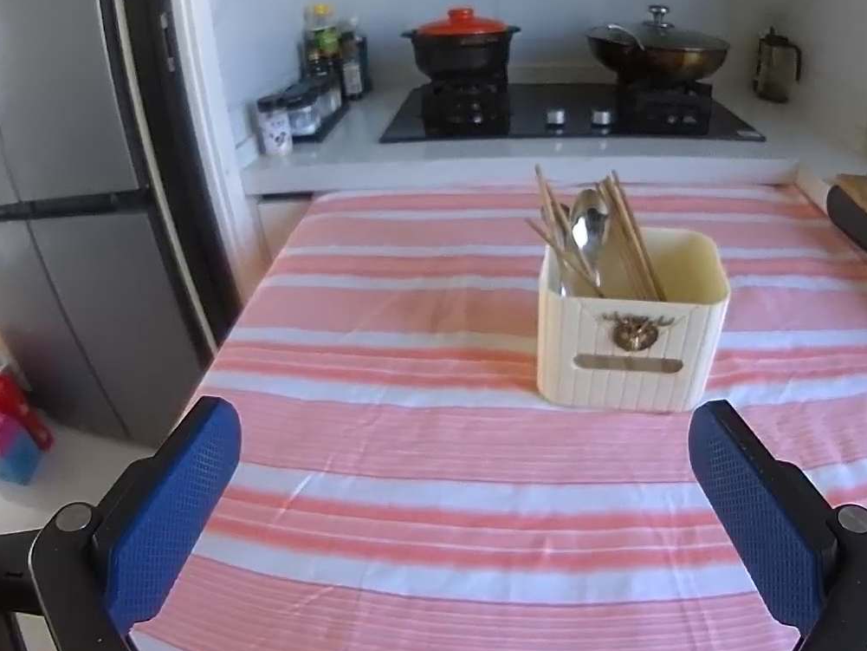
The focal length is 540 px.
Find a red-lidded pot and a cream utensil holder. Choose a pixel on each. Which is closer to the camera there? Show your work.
Red-lidded pot: at (459, 46), depth: about 102.1 cm
Cream utensil holder: at (632, 355), depth: about 42.9 cm
Compare the depths: 42.9 < 102.1
Closer: cream utensil holder
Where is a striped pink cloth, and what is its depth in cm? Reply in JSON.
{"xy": [416, 524], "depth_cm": 37.6}
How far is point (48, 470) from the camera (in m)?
1.20
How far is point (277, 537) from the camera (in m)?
0.36
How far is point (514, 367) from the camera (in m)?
0.53
